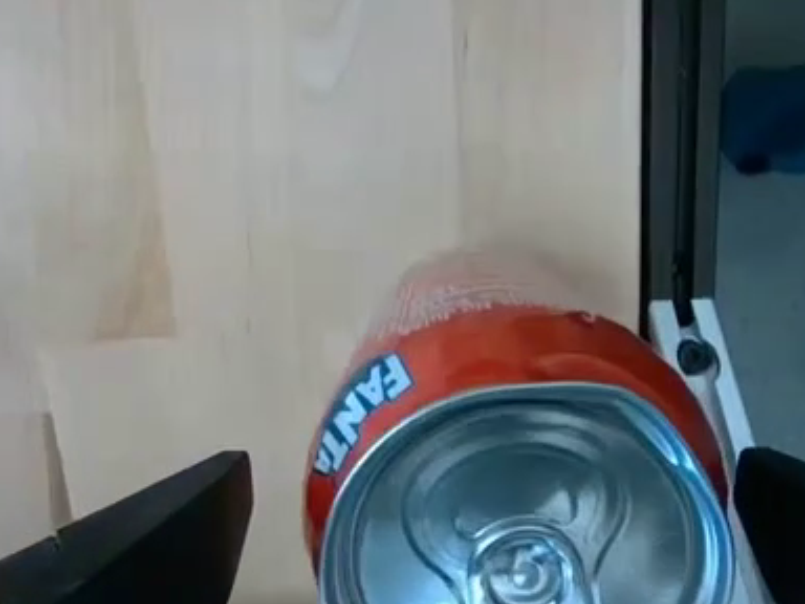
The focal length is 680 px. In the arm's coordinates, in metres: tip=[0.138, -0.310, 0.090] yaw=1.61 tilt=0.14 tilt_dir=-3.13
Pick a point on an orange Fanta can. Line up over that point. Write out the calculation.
Orange Fanta can: pixel (520, 548)
Where the gripper would land: (501, 482)
Gap right in the picture ≈ 0.001 m
Gap up in the picture ≈ -0.001 m
Picture right, in the arm's axes = (cos(yaw), sin(yaw)) = (cos(1.61), sin(1.61)) = (-0.039, 0.999)
Picture up, in the arm's axes = (-sin(yaw), cos(yaw)) = (-0.999, -0.039)
Move = gap right · picture right + gap up · picture up = 0.001 · (-0.039, 0.999) + (-0.001) · (-0.999, -0.039) = (0.001, 0.001) m
New position = tip + move = (0.138, -0.310) + (0.001, 0.001) = (0.139, -0.309) m
Length of the move = √(0.001² + 0.001²) = 0.001 m
Lined up to begin with (within 0.02 m)? 0.001 < 0.02, so yes
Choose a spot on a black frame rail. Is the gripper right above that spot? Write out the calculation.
Black frame rail: pixel (678, 170)
Where the gripper would land: (501, 482)
Gap right in the picture ≈ 0.059 m
Gap up in the picture ≈ 0.055 m
Picture right, in the arm's axes = (cos(yaw), sin(yaw)) = (cos(1.61), sin(1.61)) = (-0.039, 0.999)
Picture up, in the arm's axes = (-sin(yaw), cos(yaw)) = (-0.999, -0.039)
Move = gap right · picture right + gap up · picture up = 0.059 · (-0.039, 0.999) + 0.055 · (-0.999, -0.039) = (-0.057, 0.057) m
New position = tip + move = (0.138, -0.310) + (-0.057, 0.057) = (0.081, -0.253) m
Length of the move = √((-0.057)² + 0.057²) = 0.081 m
Lined up (within 0.02 m)? 0.081 ≥ 0.02, so no
